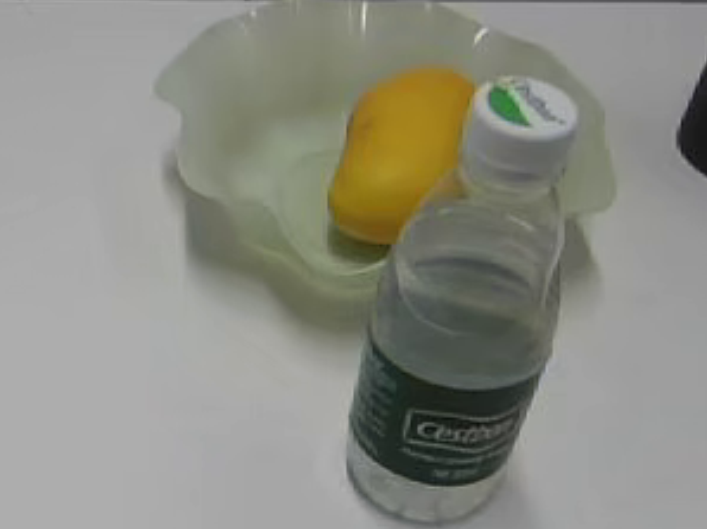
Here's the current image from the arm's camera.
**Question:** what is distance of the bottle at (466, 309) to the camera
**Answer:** 36.8 centimeters

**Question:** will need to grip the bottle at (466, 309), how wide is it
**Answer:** 5.8 centimeters

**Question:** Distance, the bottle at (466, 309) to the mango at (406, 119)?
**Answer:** 19.6 centimeters

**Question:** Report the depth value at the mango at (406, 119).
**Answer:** 53.7 centimeters

